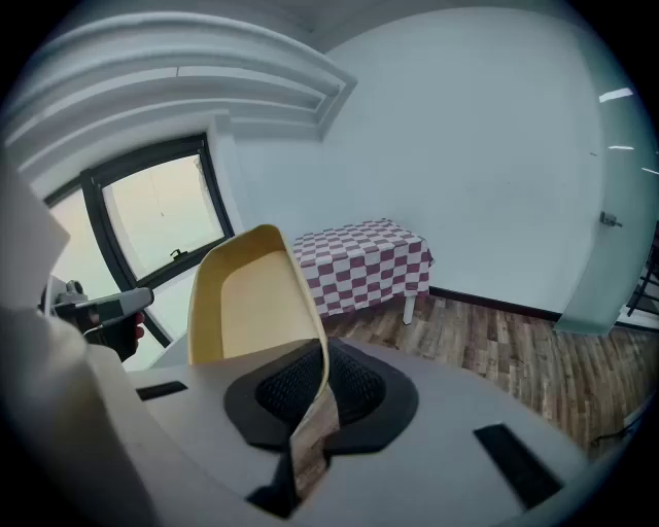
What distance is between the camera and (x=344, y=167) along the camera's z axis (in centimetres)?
137.1

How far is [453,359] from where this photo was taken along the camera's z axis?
810 millimetres

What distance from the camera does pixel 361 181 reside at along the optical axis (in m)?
1.340

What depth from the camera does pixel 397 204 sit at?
1238 mm

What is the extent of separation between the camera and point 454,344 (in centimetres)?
90.6

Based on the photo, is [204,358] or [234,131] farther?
[234,131]

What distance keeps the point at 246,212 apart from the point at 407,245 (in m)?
1.029

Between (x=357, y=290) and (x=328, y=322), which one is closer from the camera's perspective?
(x=357, y=290)

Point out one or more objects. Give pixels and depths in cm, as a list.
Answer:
- container (248,299): 15.8 cm

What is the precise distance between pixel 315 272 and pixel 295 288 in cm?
68.7

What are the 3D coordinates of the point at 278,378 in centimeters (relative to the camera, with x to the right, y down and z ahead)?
(-2.3, 5.4, 6.1)

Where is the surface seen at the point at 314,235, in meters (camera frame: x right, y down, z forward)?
(-0.105, -0.221, 1.263)

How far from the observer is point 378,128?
1.008 m

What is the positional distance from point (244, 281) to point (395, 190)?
4.525ft

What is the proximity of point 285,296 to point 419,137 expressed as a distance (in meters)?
1.406

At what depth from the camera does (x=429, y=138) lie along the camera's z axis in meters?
0.837

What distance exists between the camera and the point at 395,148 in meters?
1.021

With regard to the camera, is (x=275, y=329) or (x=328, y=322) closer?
(x=275, y=329)
